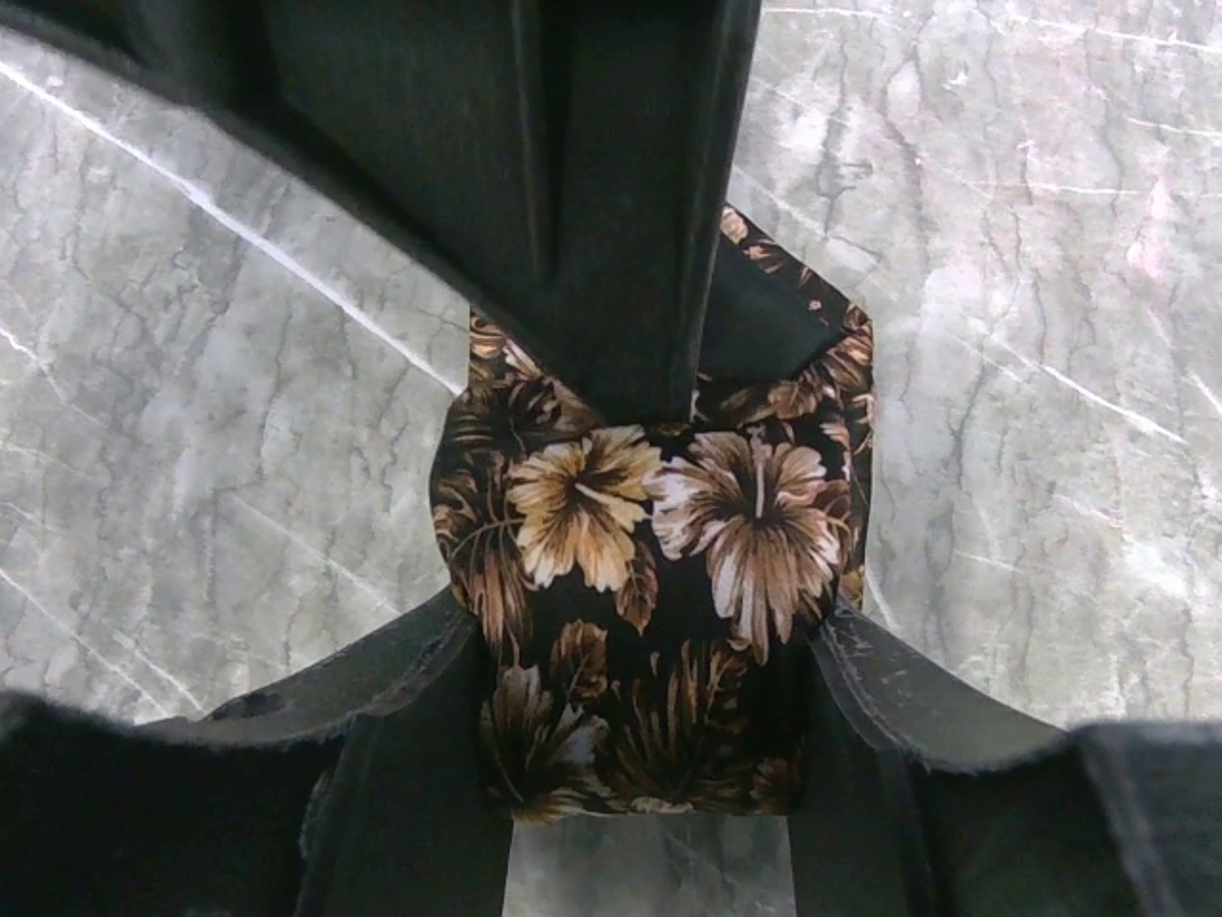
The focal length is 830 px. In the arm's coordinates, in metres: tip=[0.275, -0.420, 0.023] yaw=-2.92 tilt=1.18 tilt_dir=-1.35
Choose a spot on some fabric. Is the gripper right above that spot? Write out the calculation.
Fabric: pixel (653, 545)
Where the gripper would land: (661, 560)
Offset right in the picture ≈ 0.000 m
Offset up in the picture ≈ -0.005 m
Picture right, in the arm's axes = (cos(yaw), sin(yaw)) = (cos(-2.92), sin(-2.92)) = (-0.976, -0.220)
Picture up, in the arm's axes = (-sin(yaw), cos(yaw)) = (0.220, -0.976)
Move = offset right × picture right + offset up × picture up = 0.000 × (-0.976, -0.220) + (-0.005) × (0.220, -0.976) = (-0.001, 0.005) m
Target = tip + move = (0.275, -0.420) + (-0.001, 0.005) = (0.274, -0.415) m
Length of the move = √((-0.001)² + 0.005²) = 0.005 m
Lined up (within 0.02 m)? 0.005 < 0.02, so yes
